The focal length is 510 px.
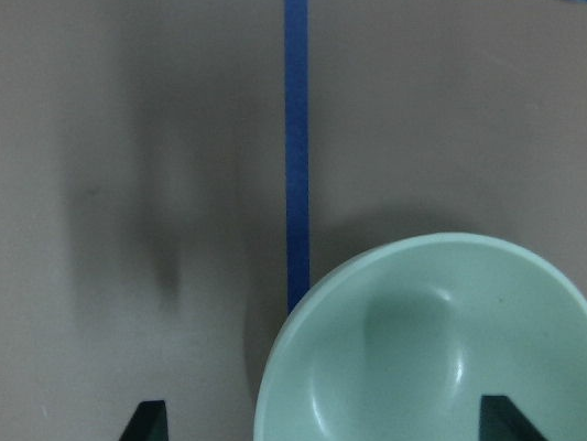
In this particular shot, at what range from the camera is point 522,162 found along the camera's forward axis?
0.772ft

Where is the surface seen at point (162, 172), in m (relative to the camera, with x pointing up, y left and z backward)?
(0.019, 0.053, -0.206)

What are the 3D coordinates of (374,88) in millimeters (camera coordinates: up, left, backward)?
(56, -35, -219)

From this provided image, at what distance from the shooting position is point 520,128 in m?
0.233

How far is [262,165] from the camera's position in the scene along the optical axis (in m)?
0.213

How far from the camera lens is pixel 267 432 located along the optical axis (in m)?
0.171

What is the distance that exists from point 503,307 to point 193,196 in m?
0.133

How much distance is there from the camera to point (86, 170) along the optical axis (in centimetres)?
20.0

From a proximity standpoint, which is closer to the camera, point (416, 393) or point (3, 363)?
point (3, 363)

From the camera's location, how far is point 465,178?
23.1 centimetres

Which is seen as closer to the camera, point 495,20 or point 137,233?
point 137,233

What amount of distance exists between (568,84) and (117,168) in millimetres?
203

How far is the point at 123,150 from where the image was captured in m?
0.202

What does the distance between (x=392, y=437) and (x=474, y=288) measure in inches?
2.89

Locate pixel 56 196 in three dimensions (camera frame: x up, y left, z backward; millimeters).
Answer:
(9, 93, -199)

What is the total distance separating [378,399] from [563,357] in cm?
7.4

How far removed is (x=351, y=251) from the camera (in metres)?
0.224

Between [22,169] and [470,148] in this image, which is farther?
[470,148]

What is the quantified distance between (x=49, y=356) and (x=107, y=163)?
0.082 m

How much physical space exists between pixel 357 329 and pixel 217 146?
0.313 feet

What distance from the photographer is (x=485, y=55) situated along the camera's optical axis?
227 mm
